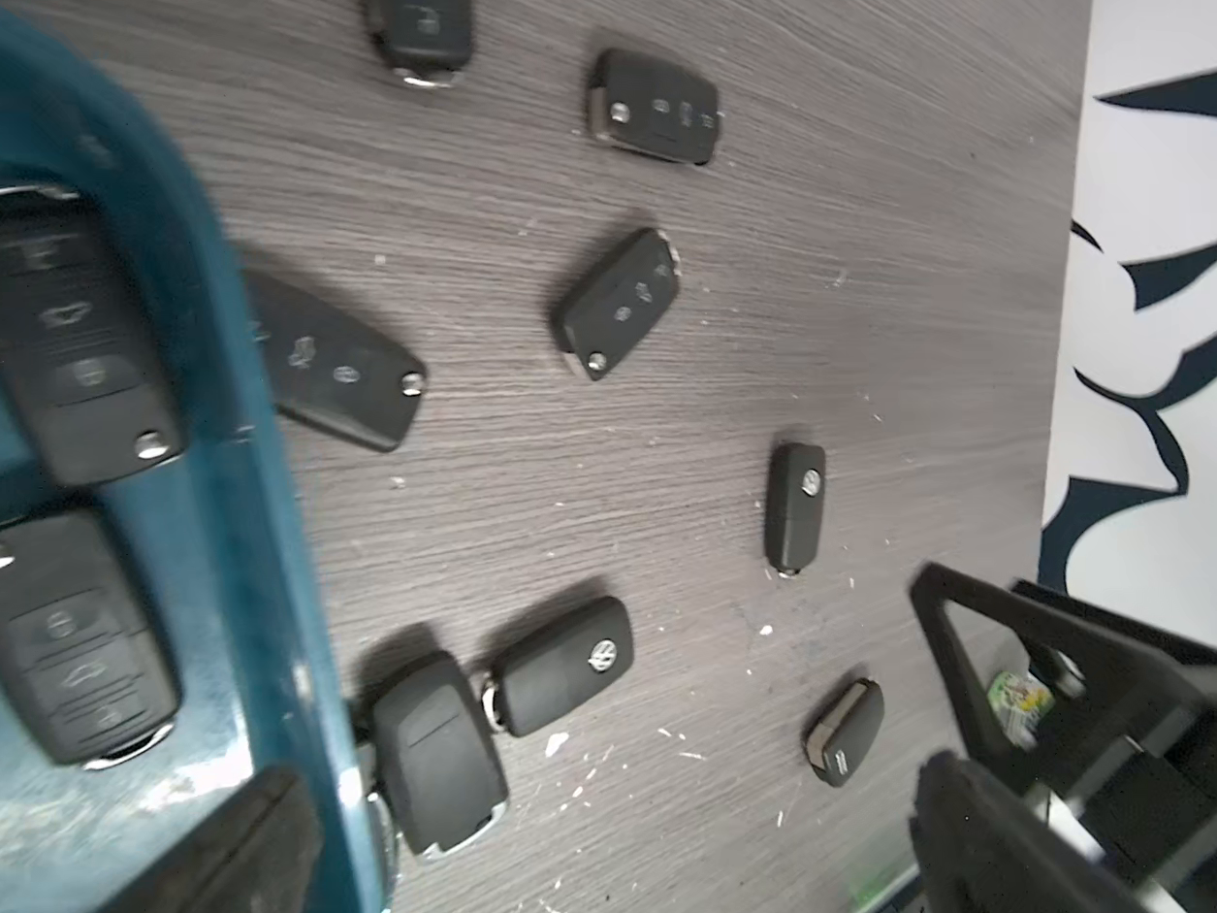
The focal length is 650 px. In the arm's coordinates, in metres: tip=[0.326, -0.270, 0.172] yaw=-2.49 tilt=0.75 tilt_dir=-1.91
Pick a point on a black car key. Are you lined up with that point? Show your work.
Black car key: pixel (69, 642)
Spot straight below the gripper: (316, 565)
Gap right in the picture ≈ -0.064 m
Gap up in the picture ≈ -0.003 m
Picture right, in the arm's axes = (cos(yaw), sin(yaw)) = (cos(-2.49), sin(-2.49)) = (-0.795, -0.606)
Picture up, in the arm's axes = (-sin(yaw), cos(yaw)) = (0.606, -0.795)
Move = gap right · picture right + gap up · picture up = -0.064 · (-0.795, -0.606) + (-0.003) · (0.606, -0.795) = (0.049, 0.041) m
New position = tip + move = (0.326, -0.270) + (0.049, 0.041) = (0.375, -0.229) m
Distance to move = √(0.049² + 0.041²) = 0.064 m
Lined up (within 0.02 m)? 0.064 ≥ 0.02, so no
